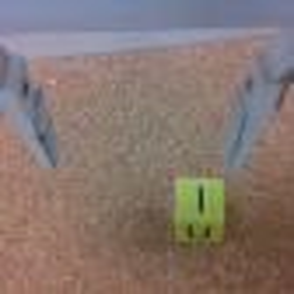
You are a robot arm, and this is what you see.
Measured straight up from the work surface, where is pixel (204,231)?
2 cm.
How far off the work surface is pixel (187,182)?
3 cm.
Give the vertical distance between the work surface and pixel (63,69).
0 cm.
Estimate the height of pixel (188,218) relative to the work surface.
3 cm.
